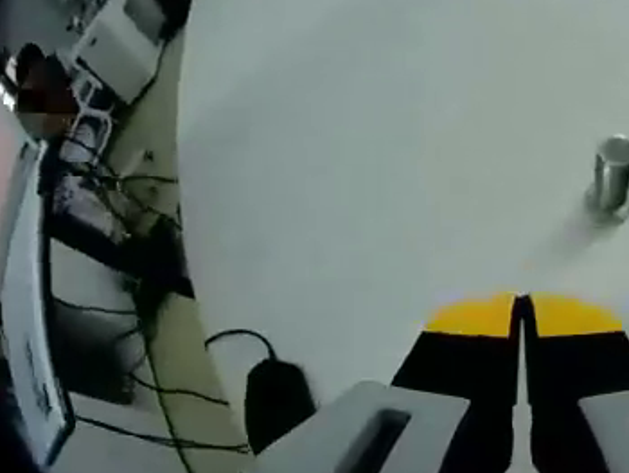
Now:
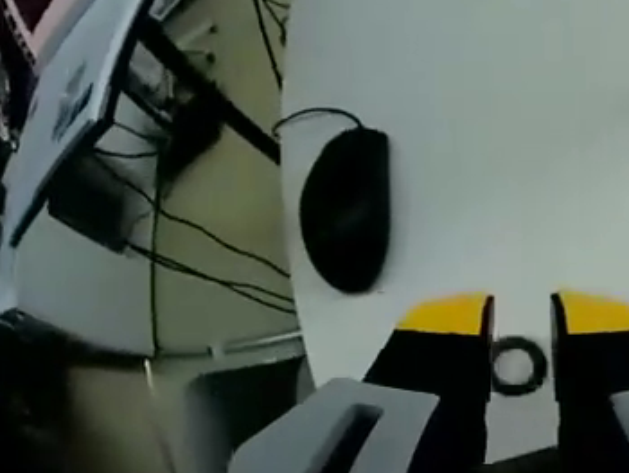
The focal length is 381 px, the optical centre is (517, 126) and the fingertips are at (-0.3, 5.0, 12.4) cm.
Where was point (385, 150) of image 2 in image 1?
[300, 379]
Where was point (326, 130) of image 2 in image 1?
[246, 355]
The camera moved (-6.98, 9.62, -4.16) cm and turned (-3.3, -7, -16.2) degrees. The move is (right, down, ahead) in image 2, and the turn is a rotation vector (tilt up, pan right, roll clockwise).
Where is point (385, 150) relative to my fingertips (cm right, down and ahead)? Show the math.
In image 1: (300, 379)
Lens distortion: too large to triangulate
Depth by eye ≈ 24.8 cm
Right of the camera ≈ -9.0 cm
Down from the camera ≈ 1.6 cm
Offset = (right, down, depth) - fingertips = (-9.0, 1.6, 24.8) - (-0.3, 5.0, 12.4) = (-8.7, -3.4, 12.4) cm
Is that point where the fingertips would close? no
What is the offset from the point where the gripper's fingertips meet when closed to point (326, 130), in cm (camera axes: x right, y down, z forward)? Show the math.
In image 1: (246, 355)
Lens distortion: too large to triangulate
Depth by eye ≈ 27.2 cm
Right of the camera ≈ -15.0 cm
Down from the camera ≈ 0.3 cm
Offset = (right, down, depth) - fingertips = (-15.0, 0.3, 27.2) - (-0.3, 5.0, 12.4) = (-14.7, -4.7, 14.8) cm
Is that point where the fingertips would close? no
